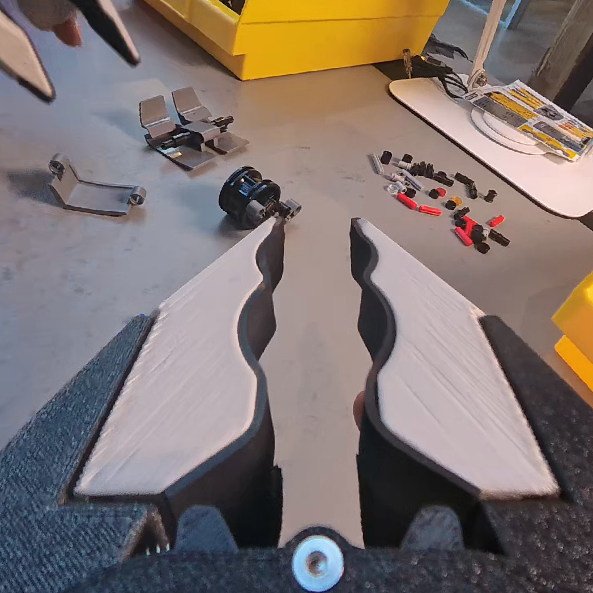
how far away is the surface at (366, 404) from the camera in this shot
Around 76 millimetres
From this vantage point, how far off is the surface at (216, 235)?
Around 259 millimetres
Can you tell how far the surface at (305, 561) is from the camera?
Around 55 millimetres
How much distance lies between the surface at (305, 561) and the surface at (366, 404), point to point?
Around 27 millimetres
What's the distance to the surface at (367, 504) from the camera position?
Around 180 millimetres
What distance is the surface at (368, 20) from the camera at?
Around 417 millimetres
If you measured straight from the surface at (368, 20) to the surface at (216, 235) with a ruler, what would you get?
Around 303 millimetres
Quick one: the surface at (59, 369) or the surface at (210, 190), which is farther out from the camera?
The surface at (210, 190)
